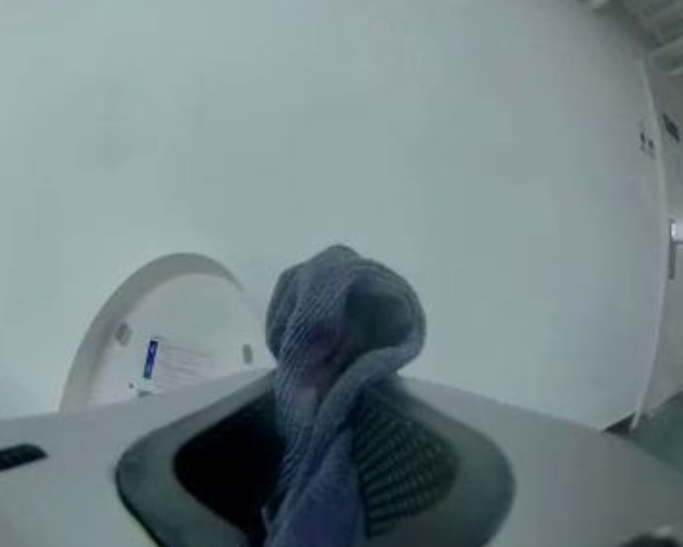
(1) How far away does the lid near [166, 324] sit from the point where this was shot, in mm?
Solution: Somewhere near 514 millimetres.
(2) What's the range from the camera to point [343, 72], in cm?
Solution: 61.5 centimetres.
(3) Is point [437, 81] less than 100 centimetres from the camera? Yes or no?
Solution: Yes.
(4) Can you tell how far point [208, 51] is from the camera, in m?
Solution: 0.531 metres.
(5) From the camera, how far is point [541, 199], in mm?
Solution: 792 millimetres or so.
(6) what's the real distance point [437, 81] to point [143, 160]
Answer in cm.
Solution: Straight line: 77.7 centimetres.
